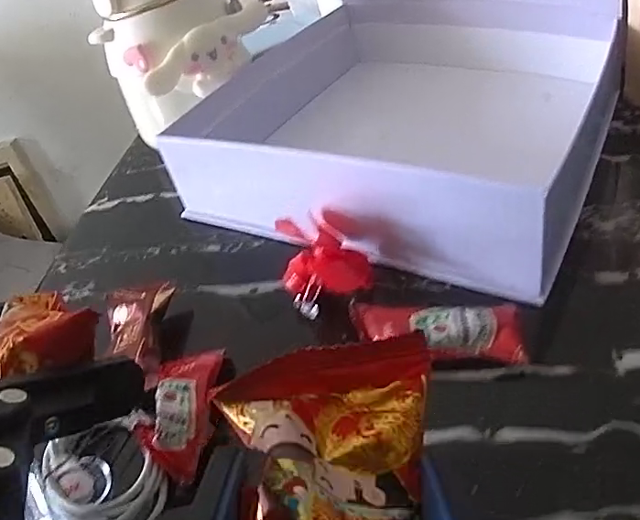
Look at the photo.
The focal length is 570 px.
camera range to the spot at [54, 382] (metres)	0.13
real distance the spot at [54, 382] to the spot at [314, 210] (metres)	0.16
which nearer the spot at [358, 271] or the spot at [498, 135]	spot at [358, 271]
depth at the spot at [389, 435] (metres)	0.11
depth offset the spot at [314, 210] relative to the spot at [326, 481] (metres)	0.17
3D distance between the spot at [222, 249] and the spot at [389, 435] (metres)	0.21
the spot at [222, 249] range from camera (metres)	0.31
